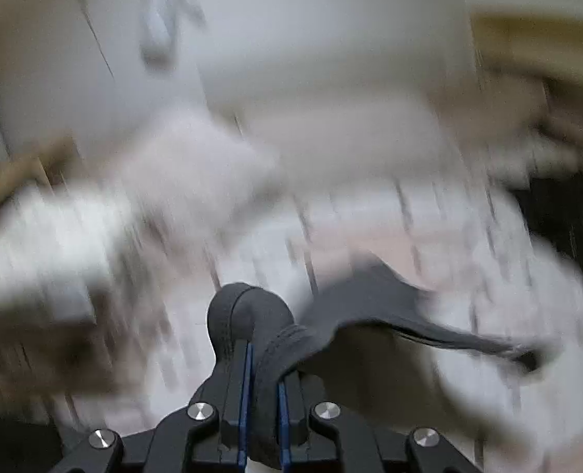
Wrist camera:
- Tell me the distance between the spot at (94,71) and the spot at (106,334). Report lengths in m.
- roughly 1.09 m
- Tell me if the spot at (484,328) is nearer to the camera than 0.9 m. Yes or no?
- Yes
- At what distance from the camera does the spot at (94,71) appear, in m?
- I'd estimate 0.94 m.
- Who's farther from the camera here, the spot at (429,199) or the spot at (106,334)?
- The spot at (429,199) is the more distant one.
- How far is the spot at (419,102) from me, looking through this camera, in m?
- Maybe 1.02 m.
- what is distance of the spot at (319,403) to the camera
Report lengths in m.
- Roughly 0.08 m from the viewpoint.
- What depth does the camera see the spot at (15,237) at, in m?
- Approximately 0.35 m.
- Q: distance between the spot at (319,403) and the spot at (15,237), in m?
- It comes to 0.51 m.
